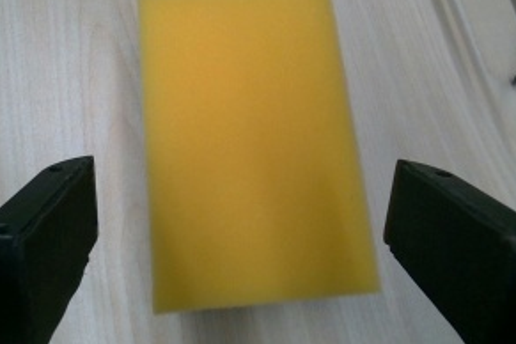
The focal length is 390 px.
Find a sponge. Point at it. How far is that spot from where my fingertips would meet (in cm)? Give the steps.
Where the fingertips would meet: pixel (233, 171), depth: about 11.2 cm
Sponge: pixel (259, 215), depth: about 12.0 cm
Forward = object depth - fingertip depth = 12.0 - 11.2 = 0.8 cm
Right of the fingertips: about 0.9 cm
Down from the fingertips: about 1.4 cm
Distance = sqrt(forward^2 + right^2 + down^2) = sqrt(0.8^2 + 0.9^2 + 1.4^2) = 1.8 cm
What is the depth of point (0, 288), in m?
0.056
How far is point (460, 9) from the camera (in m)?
0.173
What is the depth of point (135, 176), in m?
0.158
